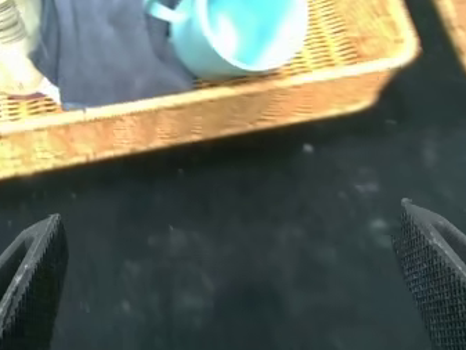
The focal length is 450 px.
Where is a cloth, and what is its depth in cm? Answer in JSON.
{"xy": [108, 60], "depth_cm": 34.3}
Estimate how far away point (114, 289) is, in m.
0.34
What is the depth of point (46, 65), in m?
0.32
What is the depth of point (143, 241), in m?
0.36
